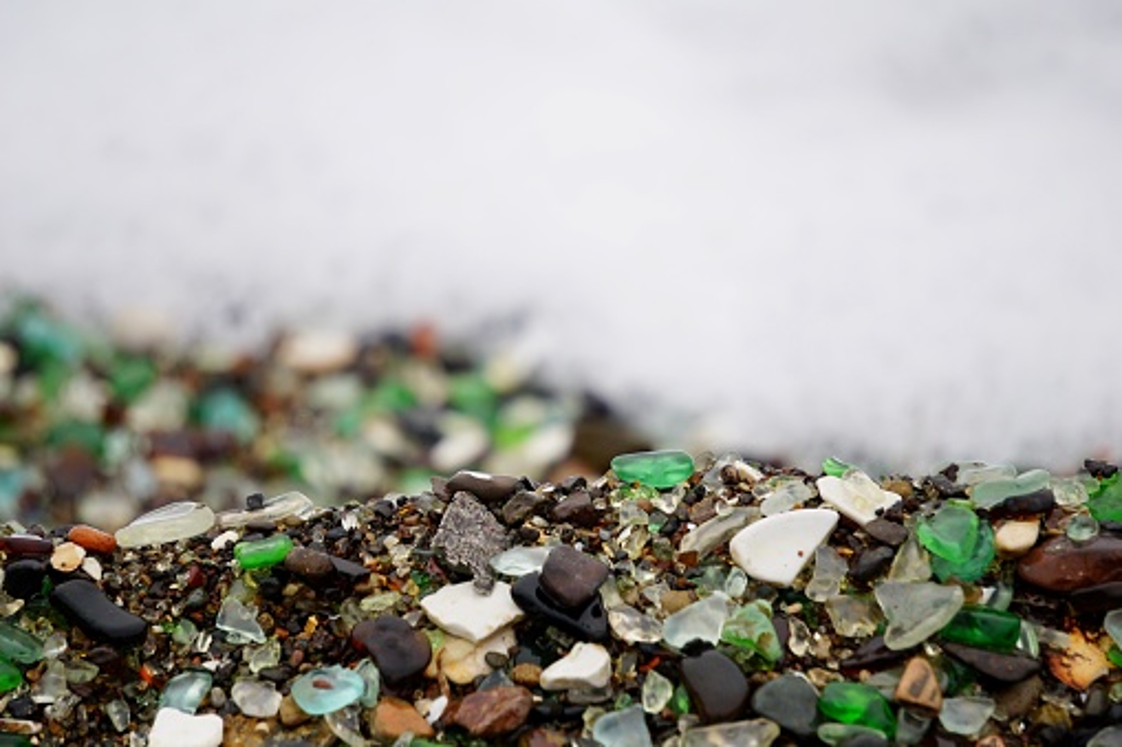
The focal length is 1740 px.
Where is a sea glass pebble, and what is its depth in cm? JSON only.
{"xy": [781, 545], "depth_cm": 32.3}
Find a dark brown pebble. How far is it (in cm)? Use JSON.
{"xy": [98, 613], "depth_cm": 32.1}
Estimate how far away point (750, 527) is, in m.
0.33
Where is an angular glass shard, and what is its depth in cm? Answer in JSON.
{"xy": [166, 525], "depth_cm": 34.5}
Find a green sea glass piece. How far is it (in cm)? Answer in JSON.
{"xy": [653, 468], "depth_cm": 34.9}
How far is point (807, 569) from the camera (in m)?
0.32
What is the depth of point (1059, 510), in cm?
32.7
